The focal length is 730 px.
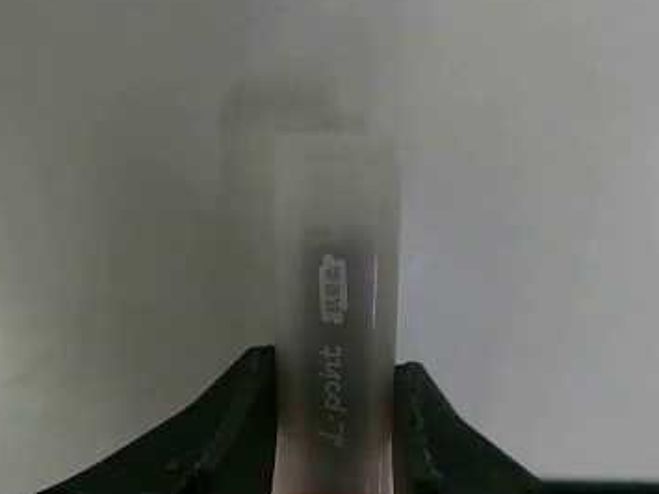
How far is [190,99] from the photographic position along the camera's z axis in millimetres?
141

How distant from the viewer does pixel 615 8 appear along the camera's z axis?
0.17 meters

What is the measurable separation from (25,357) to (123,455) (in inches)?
2.47

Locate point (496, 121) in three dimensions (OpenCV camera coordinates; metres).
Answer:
(0.038, -0.028, 0.165)

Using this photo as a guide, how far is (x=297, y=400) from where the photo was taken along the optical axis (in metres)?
0.14

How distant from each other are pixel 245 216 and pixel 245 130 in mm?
17

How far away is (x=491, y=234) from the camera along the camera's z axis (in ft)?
0.57

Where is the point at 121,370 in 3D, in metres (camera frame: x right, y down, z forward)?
(-0.042, 0.025, 0.150)

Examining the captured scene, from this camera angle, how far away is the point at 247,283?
155mm

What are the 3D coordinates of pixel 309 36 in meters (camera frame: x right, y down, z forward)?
(-0.004, -0.041, 0.146)

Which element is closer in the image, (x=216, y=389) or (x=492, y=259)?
(x=216, y=389)

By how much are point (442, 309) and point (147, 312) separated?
68 mm

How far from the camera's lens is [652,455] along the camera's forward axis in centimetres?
21.4

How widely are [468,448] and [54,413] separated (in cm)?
9.2

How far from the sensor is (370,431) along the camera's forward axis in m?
0.15

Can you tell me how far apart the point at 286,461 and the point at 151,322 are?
0.04 meters

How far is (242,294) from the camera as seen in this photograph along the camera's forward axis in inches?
6.12

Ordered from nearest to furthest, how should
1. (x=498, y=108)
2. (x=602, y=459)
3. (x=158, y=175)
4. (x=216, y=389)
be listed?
(x=216, y=389), (x=158, y=175), (x=498, y=108), (x=602, y=459)

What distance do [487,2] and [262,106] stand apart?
54 mm

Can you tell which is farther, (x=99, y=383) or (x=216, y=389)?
(x=99, y=383)

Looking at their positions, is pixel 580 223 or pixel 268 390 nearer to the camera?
pixel 268 390

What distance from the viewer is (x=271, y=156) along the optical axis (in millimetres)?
150

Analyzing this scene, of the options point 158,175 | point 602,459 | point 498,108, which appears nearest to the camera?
point 158,175
